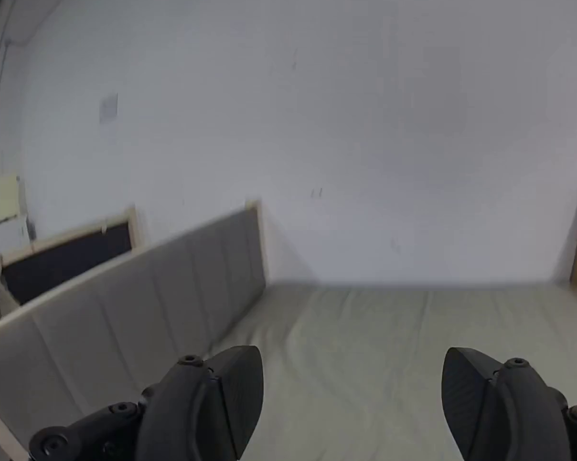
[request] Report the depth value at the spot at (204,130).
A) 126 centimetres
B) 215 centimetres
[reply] A)
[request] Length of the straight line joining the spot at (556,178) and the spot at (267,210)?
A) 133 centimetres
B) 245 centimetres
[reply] A)
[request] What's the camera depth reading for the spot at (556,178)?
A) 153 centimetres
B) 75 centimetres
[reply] B)
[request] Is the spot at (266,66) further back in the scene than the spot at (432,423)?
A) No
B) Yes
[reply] B)
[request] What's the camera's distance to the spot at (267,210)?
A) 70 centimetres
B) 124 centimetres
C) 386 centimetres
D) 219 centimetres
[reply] B)
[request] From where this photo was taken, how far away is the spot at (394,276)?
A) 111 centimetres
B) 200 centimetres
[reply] A)
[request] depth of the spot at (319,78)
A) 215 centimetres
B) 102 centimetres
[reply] B)
